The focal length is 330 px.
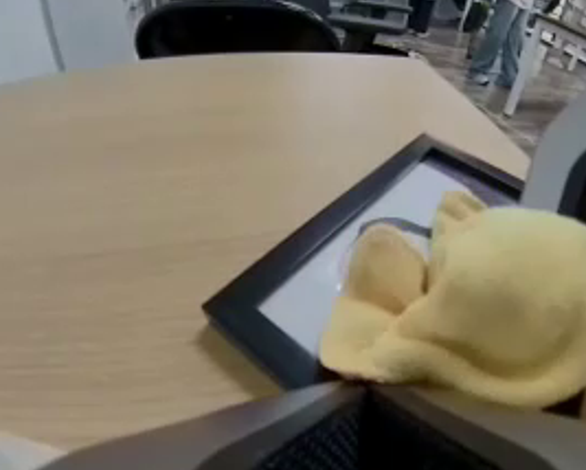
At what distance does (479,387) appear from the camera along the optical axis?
3.09 inches

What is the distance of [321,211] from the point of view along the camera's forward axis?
0.181 metres

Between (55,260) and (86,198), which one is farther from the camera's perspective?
(86,198)

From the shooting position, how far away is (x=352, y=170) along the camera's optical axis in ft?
0.736

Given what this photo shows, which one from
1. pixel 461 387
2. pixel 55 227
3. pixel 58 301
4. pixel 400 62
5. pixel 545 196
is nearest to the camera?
pixel 461 387

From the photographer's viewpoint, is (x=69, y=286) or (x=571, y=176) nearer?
(x=571, y=176)

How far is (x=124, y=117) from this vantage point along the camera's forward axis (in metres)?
0.276

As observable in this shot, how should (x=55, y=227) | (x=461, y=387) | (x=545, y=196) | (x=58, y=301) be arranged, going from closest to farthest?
(x=461, y=387) < (x=545, y=196) < (x=58, y=301) < (x=55, y=227)

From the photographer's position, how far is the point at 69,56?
1.022 metres

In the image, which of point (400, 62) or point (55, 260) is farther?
point (400, 62)

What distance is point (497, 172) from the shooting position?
207 millimetres

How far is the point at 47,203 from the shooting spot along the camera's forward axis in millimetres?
203

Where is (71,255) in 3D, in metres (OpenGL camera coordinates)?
(-0.124, -0.012, -0.173)

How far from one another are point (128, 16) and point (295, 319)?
133.0cm

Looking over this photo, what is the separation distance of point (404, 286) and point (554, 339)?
0.164ft

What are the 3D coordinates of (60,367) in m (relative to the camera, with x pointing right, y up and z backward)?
(-0.105, -0.058, -0.131)

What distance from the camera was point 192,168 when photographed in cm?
22.5

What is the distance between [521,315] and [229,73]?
357mm

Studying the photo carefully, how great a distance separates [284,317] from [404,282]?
0.058m

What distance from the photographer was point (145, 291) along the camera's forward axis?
15.9cm

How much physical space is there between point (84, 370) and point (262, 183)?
0.143m

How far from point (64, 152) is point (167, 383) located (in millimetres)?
212

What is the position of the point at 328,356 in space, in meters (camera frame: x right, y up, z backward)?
(0.013, -0.047, -0.123)
